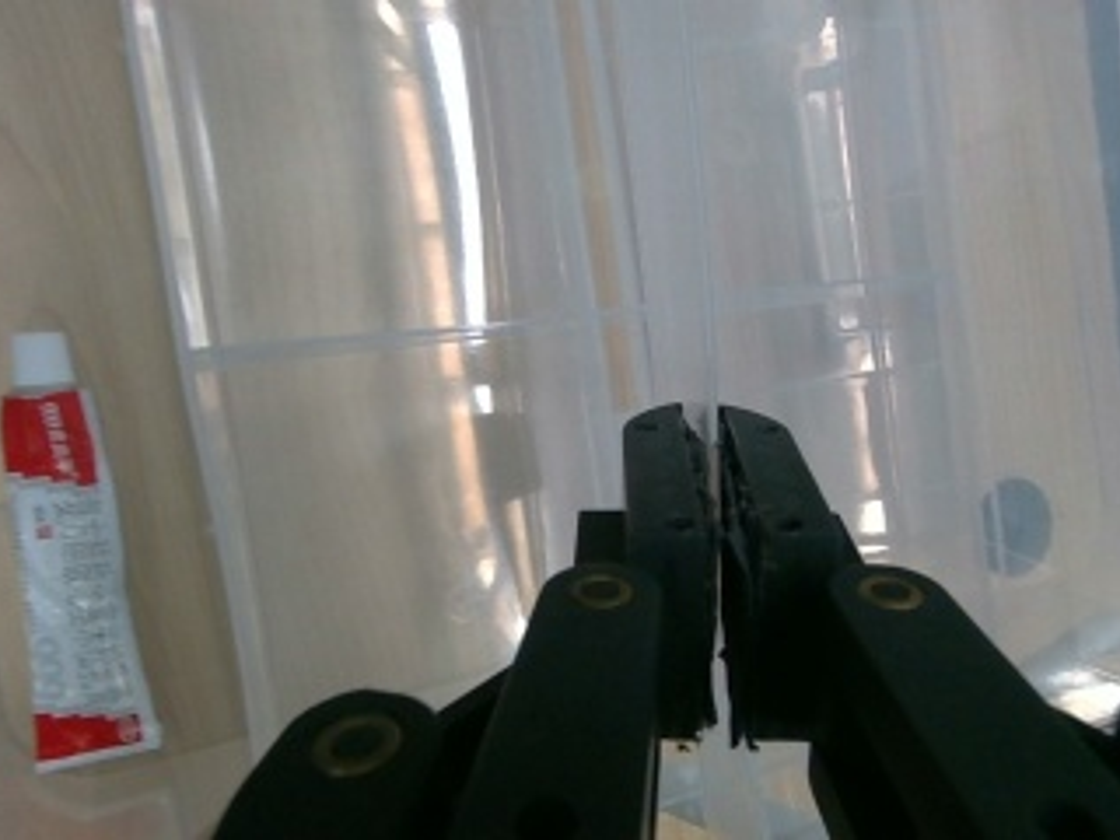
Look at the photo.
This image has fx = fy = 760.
Q1. Actual length of the tube, please. No need to be exact. Don't use digits.
A1. Thirteen centimetres.

Q2. How far away does the tube sit from the point where this was shot? No need to be exact. Don't use digits.
A2. Twenty-three centimetres.

